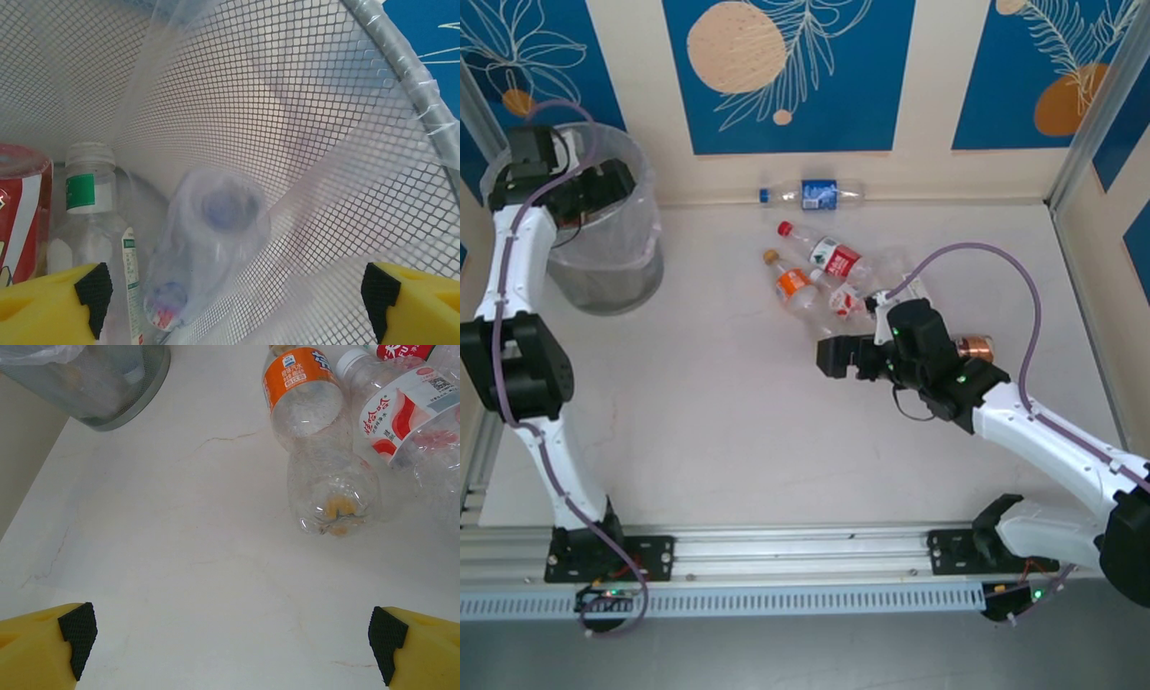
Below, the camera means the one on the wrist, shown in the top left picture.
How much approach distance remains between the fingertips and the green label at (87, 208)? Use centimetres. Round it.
13 centimetres.
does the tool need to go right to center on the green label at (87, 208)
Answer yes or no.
No.
